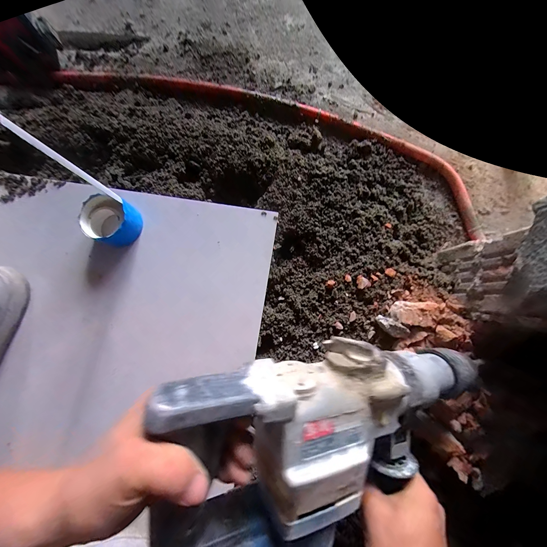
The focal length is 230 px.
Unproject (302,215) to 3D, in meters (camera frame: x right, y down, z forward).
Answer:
(0.050, -0.101, 0.400)

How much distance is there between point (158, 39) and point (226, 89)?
230mm

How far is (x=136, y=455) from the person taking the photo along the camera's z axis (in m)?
0.145

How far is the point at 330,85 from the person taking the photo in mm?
505

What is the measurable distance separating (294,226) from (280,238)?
3.1 centimetres

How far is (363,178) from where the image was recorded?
0.435 metres

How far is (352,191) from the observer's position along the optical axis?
1.374 feet

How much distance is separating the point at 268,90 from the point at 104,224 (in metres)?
0.436

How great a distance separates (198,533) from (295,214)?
0.395 meters

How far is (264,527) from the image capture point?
0.683 feet

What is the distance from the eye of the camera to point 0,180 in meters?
0.388

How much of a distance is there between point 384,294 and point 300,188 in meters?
0.230

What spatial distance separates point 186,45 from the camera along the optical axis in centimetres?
52.6

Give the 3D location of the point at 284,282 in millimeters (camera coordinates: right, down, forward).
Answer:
(19, 16, 402)

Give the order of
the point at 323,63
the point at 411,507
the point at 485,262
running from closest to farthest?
the point at 411,507, the point at 485,262, the point at 323,63

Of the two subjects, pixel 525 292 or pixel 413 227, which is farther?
pixel 413 227

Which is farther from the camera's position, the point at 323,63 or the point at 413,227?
the point at 323,63

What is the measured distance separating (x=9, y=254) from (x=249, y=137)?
1.529ft

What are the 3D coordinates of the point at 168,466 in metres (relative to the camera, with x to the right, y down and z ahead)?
(-0.068, 0.125, 0.149)

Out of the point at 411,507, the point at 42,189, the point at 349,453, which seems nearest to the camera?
the point at 349,453

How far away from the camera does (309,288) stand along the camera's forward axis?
1.290ft

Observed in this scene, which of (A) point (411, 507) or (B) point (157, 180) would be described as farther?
(B) point (157, 180)

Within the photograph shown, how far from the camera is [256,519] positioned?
20.9 centimetres
